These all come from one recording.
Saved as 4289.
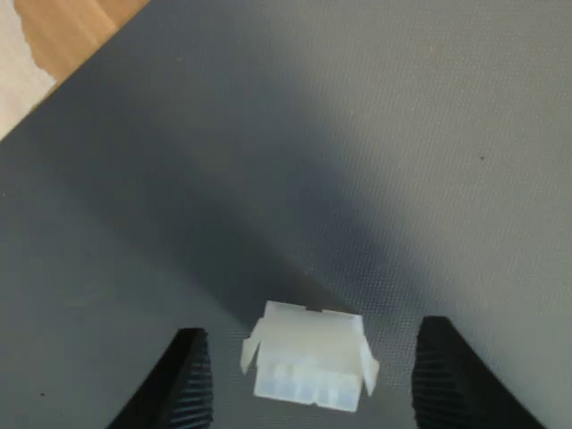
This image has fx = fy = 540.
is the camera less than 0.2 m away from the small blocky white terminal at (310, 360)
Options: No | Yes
Yes

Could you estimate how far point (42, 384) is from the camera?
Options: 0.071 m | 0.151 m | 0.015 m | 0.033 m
0.151 m

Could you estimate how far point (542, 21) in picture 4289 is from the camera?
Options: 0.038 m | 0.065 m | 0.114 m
0.114 m

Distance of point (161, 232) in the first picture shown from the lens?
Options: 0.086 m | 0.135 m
0.135 m

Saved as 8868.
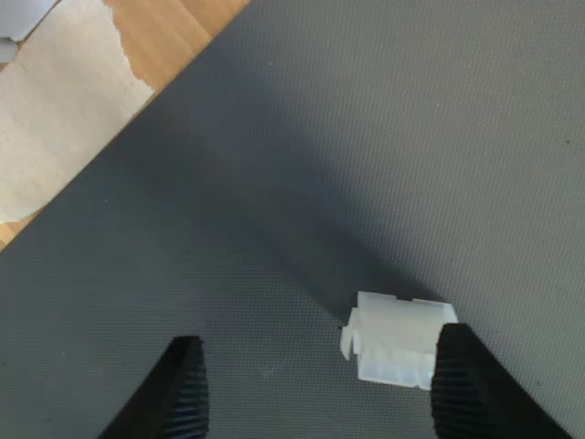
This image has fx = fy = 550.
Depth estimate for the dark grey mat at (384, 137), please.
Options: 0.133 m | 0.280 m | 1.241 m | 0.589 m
0.133 m

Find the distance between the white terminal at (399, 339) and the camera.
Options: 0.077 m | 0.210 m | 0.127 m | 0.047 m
0.127 m

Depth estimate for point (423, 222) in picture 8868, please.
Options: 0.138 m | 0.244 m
0.138 m

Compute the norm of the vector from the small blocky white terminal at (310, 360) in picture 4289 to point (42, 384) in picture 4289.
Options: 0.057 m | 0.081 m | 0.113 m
0.081 m

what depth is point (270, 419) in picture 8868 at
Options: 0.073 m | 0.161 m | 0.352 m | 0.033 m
0.161 m

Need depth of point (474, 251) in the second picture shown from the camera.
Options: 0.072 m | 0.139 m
0.139 m

